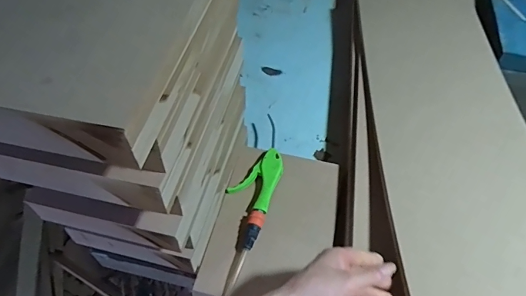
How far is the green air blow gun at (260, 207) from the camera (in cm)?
65.9
